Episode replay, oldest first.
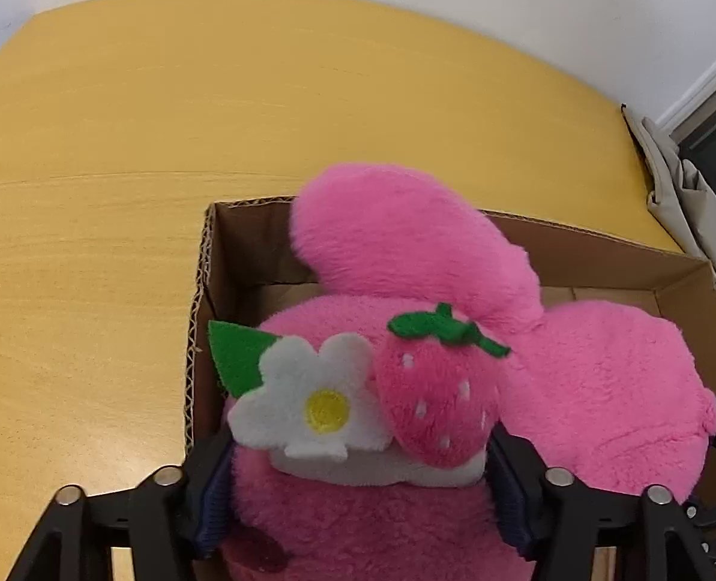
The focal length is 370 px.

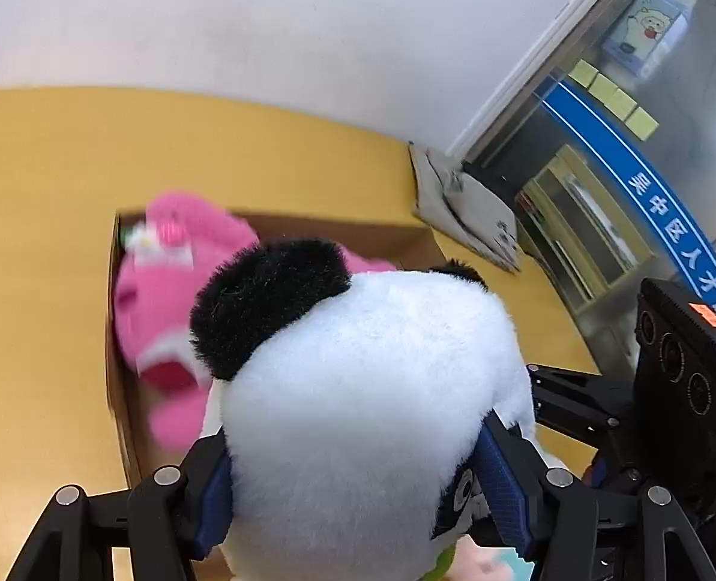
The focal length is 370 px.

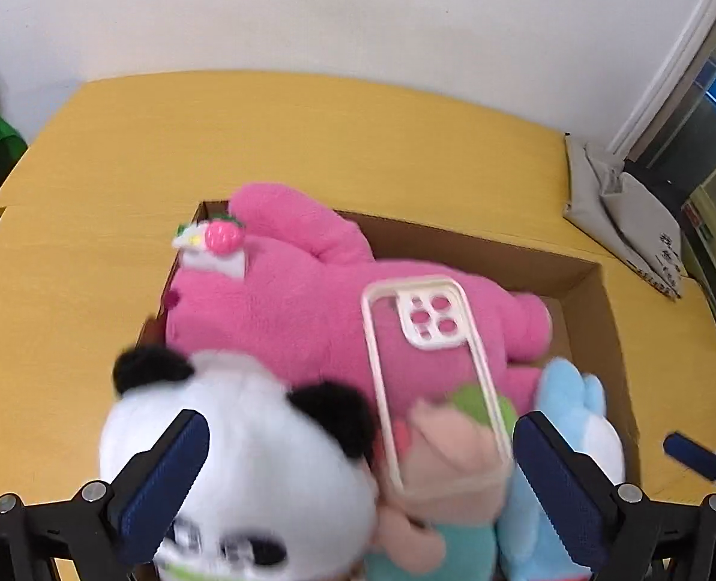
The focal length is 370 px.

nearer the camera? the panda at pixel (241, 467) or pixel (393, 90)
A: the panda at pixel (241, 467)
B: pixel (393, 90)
A

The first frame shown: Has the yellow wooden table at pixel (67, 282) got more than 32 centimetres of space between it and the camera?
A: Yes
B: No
B

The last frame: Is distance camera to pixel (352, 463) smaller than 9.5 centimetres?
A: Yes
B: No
B

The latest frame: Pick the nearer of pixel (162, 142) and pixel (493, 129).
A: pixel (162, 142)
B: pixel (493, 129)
A

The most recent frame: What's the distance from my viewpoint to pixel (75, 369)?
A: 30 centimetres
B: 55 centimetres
A

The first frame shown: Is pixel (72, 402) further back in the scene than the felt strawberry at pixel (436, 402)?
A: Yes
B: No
A

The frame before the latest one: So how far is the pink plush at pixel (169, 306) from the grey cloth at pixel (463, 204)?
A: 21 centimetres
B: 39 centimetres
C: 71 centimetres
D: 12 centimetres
C

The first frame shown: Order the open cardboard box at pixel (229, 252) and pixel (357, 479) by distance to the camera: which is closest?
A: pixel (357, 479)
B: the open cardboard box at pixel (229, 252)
A

